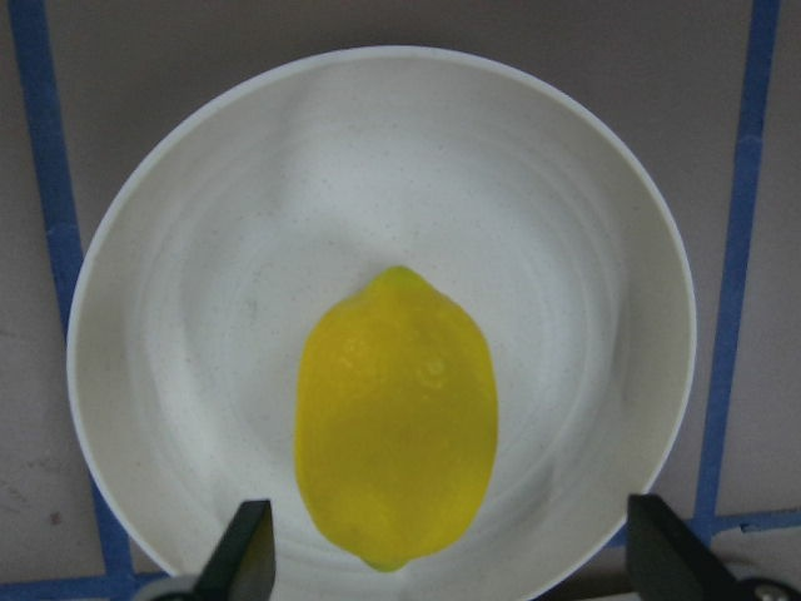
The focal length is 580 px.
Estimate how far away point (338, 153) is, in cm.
18.3
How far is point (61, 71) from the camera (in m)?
0.171
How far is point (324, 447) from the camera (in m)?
0.157
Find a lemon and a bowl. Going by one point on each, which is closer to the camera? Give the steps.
Lemon: pixel (396, 420), depth: about 14.8 cm
Bowl: pixel (343, 165), depth: about 18.5 cm
Comparison: 14.8 < 18.5
Closer to the camera: lemon
